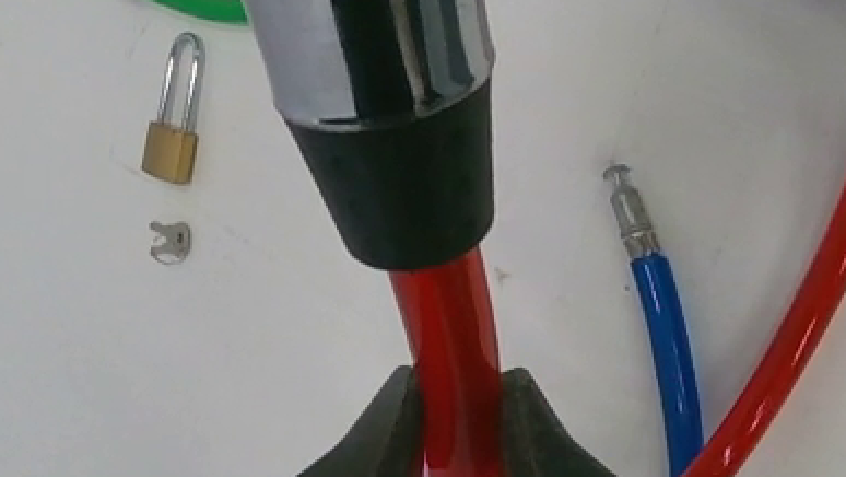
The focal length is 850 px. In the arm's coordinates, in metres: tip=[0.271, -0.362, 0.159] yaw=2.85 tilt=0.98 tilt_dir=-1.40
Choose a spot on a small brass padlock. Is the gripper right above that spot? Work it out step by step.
Small brass padlock: pixel (173, 143)
Where the gripper would land: (726, 321)
Gap right in the image ≈ -0.275 m
Gap up in the image ≈ 0.073 m
Image right, in the arm's axes = (cos(yaw), sin(yaw)) = (cos(2.85), sin(2.85)) = (-0.958, 0.287)
Image up, in the arm's axes = (-sin(yaw), cos(yaw)) = (-0.287, -0.958)
Move = gap right × image right + gap up × image up = -0.275 × (-0.958, 0.287) + 0.073 × (-0.287, -0.958) = (0.242, -0.149) m
Target = tip + move = (0.271, -0.362) + (0.242, -0.149) = (0.513, -0.511) m
Distance to move = √(0.242² + (-0.149)²) = 0.284 m
Lined up (within 0.02 m)? 0.284 ≥ 0.02, so no
